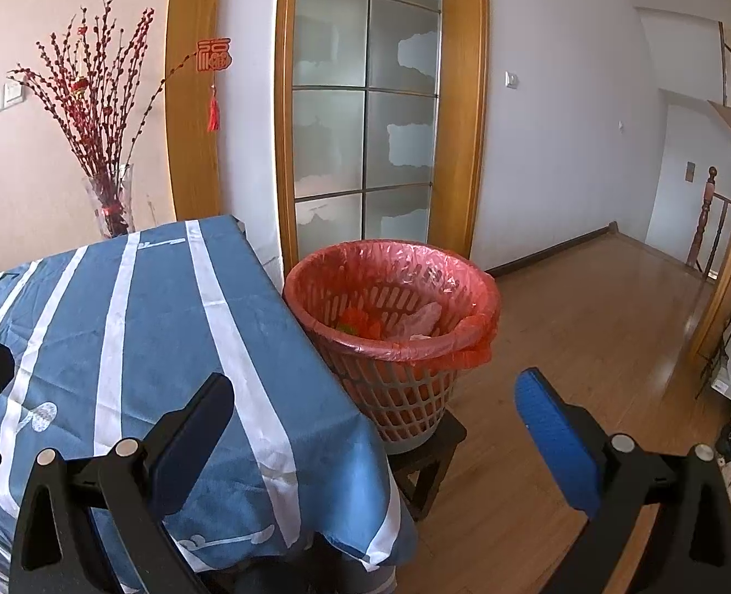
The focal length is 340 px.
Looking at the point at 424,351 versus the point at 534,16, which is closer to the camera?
the point at 424,351

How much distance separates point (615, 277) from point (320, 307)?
8.441 feet

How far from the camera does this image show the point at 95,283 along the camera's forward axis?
15.78 inches

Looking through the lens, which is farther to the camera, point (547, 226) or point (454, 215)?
point (547, 226)

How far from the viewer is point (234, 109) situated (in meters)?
0.890

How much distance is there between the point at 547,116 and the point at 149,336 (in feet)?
7.291

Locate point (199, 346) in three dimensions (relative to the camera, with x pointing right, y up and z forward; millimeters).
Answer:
(-162, -50, 302)

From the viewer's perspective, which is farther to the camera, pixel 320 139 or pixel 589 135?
pixel 589 135

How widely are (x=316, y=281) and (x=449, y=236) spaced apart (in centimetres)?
142.0

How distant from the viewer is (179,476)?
6.9cm

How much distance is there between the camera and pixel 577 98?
5.743 ft

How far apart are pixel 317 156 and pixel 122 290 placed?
1194 millimetres

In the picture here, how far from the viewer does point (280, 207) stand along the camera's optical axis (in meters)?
1.119

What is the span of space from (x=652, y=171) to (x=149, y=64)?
5603 millimetres

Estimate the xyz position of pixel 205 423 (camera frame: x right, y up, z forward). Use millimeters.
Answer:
(-47, -38, 87)

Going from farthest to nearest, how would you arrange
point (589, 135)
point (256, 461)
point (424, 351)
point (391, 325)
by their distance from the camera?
point (589, 135) > point (391, 325) > point (424, 351) > point (256, 461)

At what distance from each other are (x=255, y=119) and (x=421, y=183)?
1.066 metres

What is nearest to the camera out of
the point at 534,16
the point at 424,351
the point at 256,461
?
the point at 256,461

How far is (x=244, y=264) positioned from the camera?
0.465 m

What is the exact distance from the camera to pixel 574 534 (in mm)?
690

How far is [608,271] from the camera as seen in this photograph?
2198 mm

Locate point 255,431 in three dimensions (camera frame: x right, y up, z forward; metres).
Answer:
(-0.080, -0.099, 0.225)

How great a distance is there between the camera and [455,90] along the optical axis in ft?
4.687
